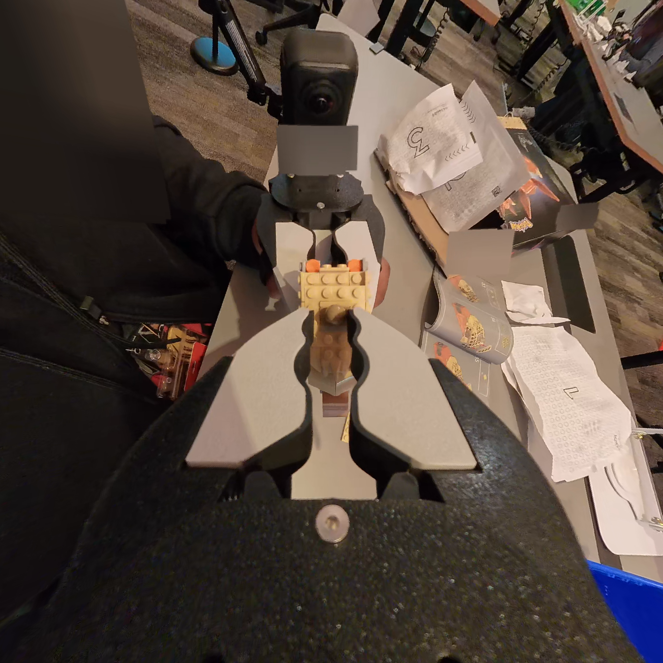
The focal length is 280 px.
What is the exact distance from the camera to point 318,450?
291 millimetres

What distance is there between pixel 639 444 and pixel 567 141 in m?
3.158

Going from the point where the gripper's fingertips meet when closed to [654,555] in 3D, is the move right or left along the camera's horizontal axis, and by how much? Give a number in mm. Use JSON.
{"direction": "right", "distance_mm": 493}

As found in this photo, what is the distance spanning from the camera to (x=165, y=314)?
0.261 m

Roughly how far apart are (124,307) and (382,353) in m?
0.220

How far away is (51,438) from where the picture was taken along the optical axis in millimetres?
176

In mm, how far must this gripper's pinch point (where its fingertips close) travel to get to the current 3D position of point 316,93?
134

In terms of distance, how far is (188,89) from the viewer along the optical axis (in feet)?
4.649

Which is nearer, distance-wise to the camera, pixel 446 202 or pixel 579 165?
pixel 446 202

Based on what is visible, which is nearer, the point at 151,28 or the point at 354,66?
the point at 354,66

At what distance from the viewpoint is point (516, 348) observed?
0.439 meters

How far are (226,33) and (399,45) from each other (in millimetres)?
1600

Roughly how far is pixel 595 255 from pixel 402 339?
11.678 feet

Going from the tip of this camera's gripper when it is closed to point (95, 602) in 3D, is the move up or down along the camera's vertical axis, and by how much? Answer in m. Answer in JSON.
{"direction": "down", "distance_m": 0.049}

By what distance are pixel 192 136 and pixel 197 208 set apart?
1.414m

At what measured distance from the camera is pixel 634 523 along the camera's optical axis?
427 mm

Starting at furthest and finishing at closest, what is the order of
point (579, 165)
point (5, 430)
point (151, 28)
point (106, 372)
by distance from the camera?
1. point (579, 165)
2. point (151, 28)
3. point (106, 372)
4. point (5, 430)

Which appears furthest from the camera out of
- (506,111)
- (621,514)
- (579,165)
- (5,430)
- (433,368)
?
(506,111)

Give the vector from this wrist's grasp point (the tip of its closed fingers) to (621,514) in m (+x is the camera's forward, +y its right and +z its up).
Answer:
(0.279, 0.441, -0.288)

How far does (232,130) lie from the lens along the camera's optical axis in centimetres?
144.0

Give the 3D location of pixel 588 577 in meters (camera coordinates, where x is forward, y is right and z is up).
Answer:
(0.047, 0.043, -0.042)

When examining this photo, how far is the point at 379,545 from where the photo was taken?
0.154 ft

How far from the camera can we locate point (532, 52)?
3.022m

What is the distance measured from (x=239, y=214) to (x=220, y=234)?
31mm

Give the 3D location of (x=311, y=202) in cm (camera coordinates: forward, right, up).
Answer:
(21.1, -1.5, 9.8)

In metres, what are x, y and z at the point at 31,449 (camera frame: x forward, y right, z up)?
(0.166, -0.178, -0.070)

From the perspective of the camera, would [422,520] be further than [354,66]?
No
